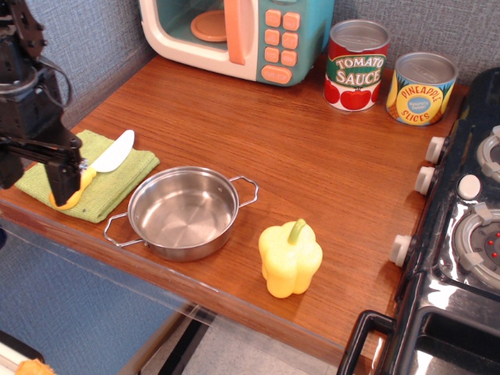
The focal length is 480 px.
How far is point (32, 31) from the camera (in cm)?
33.4
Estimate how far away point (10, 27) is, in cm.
32.4
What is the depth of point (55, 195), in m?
0.390
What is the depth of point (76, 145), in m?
0.360
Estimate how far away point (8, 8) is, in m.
0.300
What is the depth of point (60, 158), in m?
0.368
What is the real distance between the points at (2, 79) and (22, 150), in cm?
6.8
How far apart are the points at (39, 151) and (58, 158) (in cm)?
2.4
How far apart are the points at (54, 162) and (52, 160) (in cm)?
0.2
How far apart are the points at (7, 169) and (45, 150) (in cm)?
5.3
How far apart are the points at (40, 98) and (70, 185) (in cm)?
7.7
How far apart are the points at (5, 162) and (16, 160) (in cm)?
1.3
